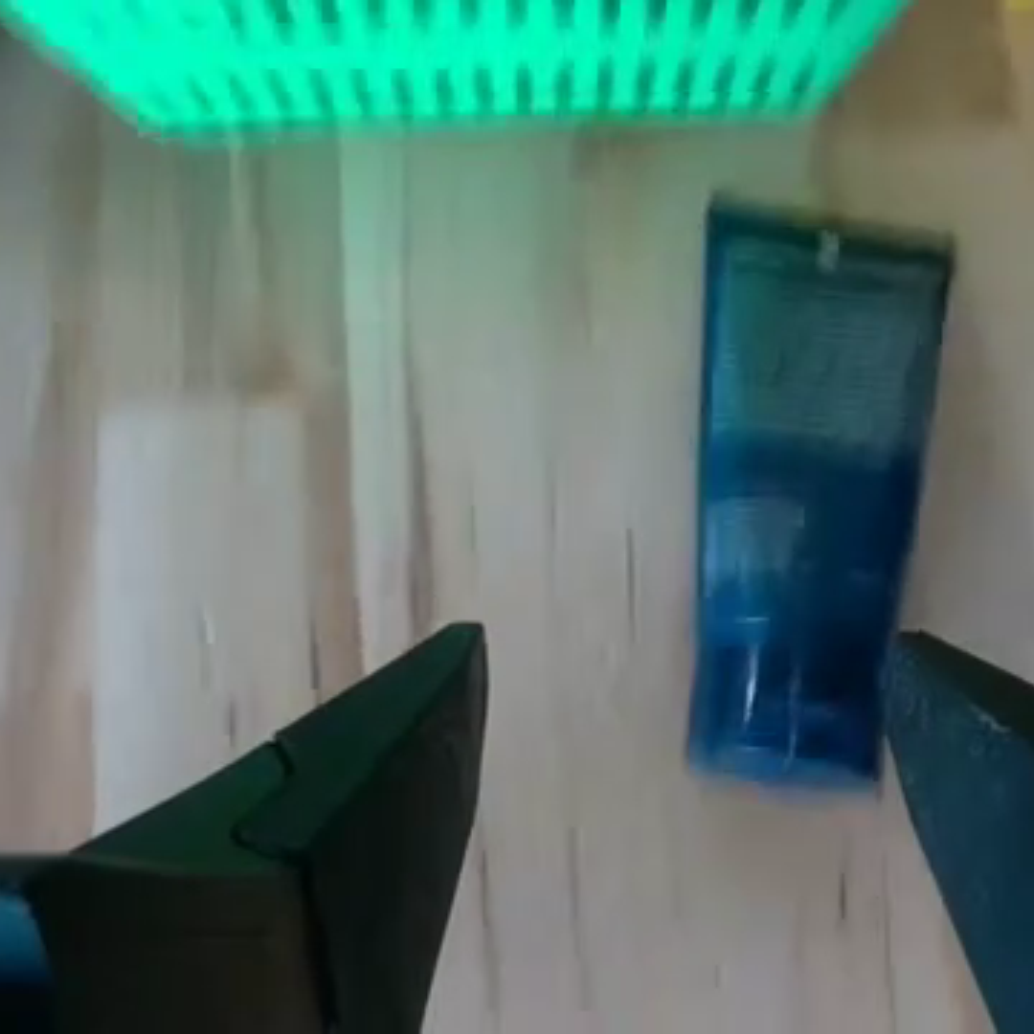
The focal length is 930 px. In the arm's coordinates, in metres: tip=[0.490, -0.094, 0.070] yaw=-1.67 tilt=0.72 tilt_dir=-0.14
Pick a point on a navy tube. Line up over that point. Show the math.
Navy tube: pixel (811, 492)
Where the gripper would land: (660, 740)
Error right in the picture ≈ 0.021 m
Error up in the picture ≈ 0.032 m
Picture right, in the arm's axes = (cos(yaw), sin(yaw)) = (cos(-1.67), sin(-1.67)) = (-0.099, -0.995)
Picture up, in the arm's axes = (-sin(yaw), cos(yaw)) = (0.995, -0.099)
Move = error right × picture right + error up × picture up = 0.021 × (-0.099, -0.995) + 0.032 × (0.995, -0.099) = (0.030, -0.024) m
New position = tip + move = (0.490, -0.094) + (0.030, -0.024) = (0.520, -0.118) m
Length of the move = √(0.030² + (-0.024)²) = 0.038 m
Lined up before moving (within 0.02 m)? 0.038 ≥ 0.02, so no
